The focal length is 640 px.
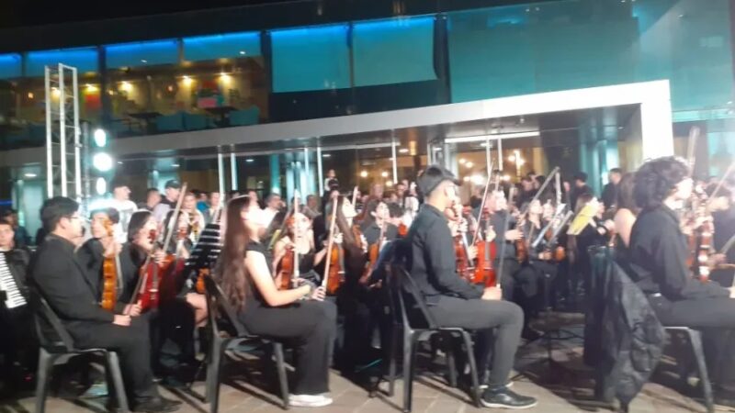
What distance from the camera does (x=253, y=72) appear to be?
14766 millimetres

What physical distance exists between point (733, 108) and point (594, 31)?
108 inches

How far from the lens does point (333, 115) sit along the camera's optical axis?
542 inches

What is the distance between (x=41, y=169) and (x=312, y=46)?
6.82m

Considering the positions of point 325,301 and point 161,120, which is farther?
point 161,120

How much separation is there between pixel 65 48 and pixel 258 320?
1398 centimetres

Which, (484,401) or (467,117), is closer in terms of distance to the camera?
(484,401)

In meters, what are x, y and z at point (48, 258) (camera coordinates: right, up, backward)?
(-2.07, -0.34, -4.15)

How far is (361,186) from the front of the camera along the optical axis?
1312cm

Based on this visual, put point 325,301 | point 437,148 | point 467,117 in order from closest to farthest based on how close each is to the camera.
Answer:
1. point 325,301
2. point 467,117
3. point 437,148

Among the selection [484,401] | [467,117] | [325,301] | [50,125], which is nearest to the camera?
[484,401]

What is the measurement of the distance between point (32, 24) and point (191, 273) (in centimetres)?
1206

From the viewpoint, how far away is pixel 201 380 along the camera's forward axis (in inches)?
209

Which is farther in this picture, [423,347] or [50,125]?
[50,125]

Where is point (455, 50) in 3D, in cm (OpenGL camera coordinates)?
(175, 310, -1276)

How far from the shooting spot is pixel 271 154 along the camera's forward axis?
44.2 ft

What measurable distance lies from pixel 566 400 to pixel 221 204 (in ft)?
14.1

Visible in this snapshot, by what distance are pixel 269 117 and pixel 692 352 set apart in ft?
37.2

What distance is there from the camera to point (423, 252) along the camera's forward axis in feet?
13.8

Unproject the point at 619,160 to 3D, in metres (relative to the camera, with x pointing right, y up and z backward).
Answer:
(4.81, 0.88, -12.22)

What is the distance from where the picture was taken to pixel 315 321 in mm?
4391

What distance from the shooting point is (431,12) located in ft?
44.7

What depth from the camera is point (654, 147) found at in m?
8.46
